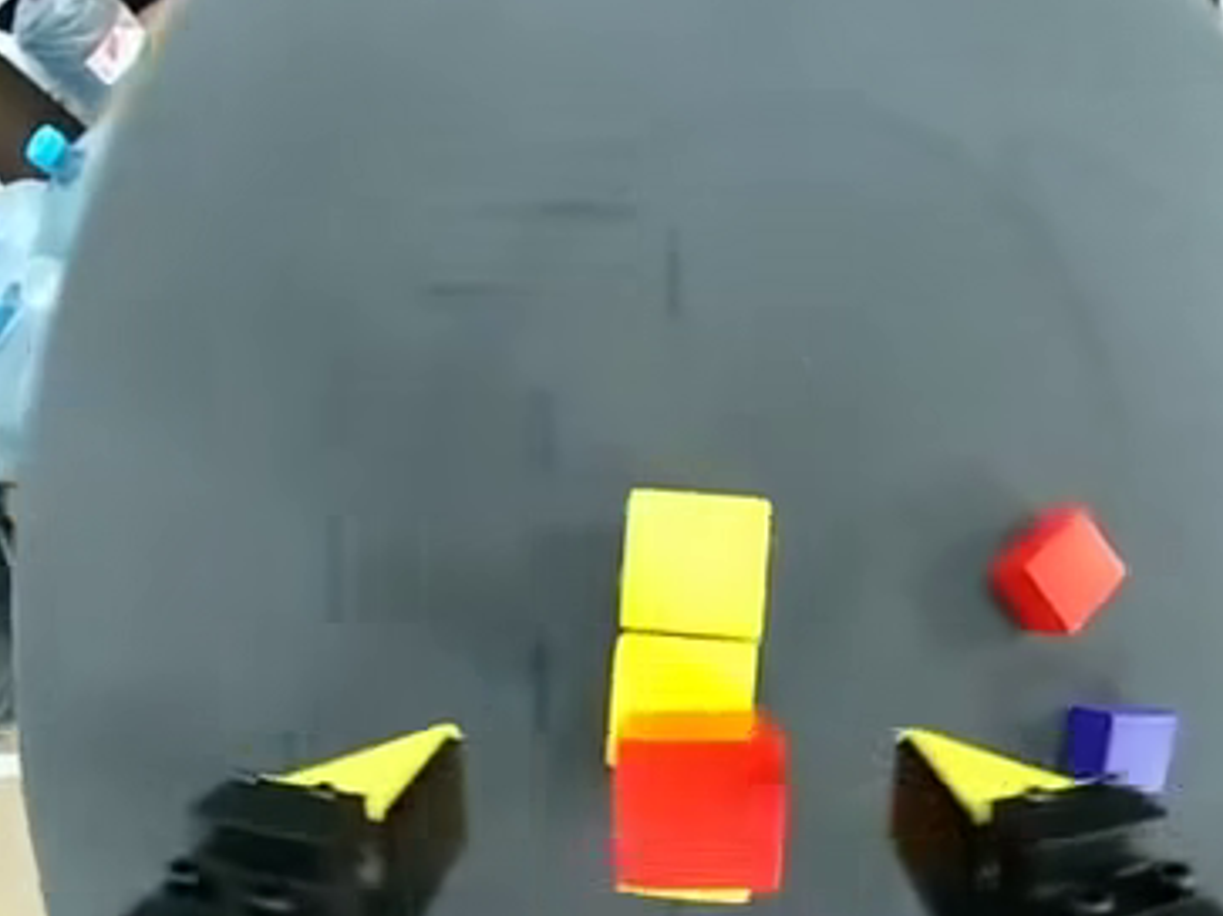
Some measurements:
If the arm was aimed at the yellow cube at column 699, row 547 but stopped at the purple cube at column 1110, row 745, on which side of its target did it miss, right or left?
Right.

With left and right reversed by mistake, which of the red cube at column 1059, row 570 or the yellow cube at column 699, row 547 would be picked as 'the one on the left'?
The red cube.

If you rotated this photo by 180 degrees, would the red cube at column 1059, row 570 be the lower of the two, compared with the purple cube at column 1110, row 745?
Yes.

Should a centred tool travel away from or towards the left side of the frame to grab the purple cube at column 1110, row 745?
Away from.

